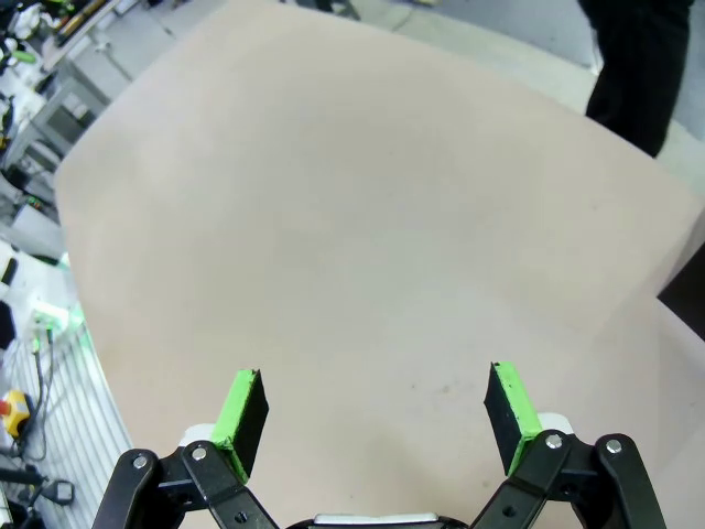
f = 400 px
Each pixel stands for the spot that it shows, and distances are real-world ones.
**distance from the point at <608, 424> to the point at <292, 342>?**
Roughly 283 millimetres.

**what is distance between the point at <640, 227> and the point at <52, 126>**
Roughly 2456 millimetres.

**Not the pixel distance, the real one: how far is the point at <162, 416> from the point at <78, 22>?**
Roughly 2036 millimetres.

